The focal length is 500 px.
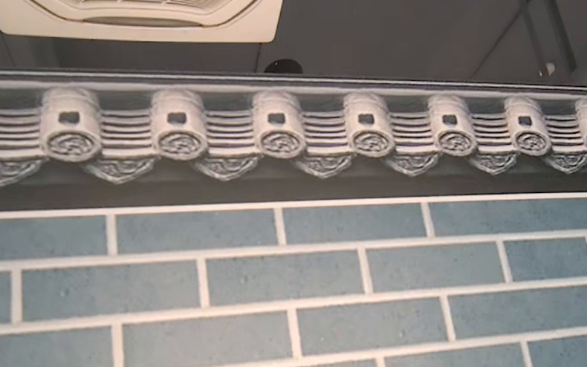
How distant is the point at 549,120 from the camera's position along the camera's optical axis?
0.499 m

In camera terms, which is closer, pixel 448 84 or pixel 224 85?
pixel 224 85

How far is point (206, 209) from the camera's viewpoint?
0.379 metres

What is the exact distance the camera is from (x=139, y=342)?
32.5 centimetres

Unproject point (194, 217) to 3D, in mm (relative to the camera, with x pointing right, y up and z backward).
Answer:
(-74, -26, -375)

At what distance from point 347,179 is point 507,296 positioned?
16.0 cm

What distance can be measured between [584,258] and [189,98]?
359 millimetres

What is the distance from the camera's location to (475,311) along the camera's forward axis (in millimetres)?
389

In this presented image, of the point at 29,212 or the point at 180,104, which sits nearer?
the point at 29,212

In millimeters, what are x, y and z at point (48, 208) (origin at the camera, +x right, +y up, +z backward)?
(-172, -19, -355)

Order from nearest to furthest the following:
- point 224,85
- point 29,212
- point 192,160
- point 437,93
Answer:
point 29,212 < point 192,160 < point 224,85 < point 437,93

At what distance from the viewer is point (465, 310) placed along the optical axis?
38.7 cm

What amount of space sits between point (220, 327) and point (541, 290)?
0.885ft

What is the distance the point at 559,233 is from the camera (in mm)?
441

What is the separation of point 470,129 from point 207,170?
239 millimetres

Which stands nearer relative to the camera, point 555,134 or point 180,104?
point 180,104

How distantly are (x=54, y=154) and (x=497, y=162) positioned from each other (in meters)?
0.364

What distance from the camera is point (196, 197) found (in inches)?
15.06

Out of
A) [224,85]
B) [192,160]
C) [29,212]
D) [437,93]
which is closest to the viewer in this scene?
[29,212]

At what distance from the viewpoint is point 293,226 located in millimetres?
388

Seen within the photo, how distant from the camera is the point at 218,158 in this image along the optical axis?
401 millimetres

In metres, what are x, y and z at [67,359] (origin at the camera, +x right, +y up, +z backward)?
(-0.148, -0.108, -0.312)

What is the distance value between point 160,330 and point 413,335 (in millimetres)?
188
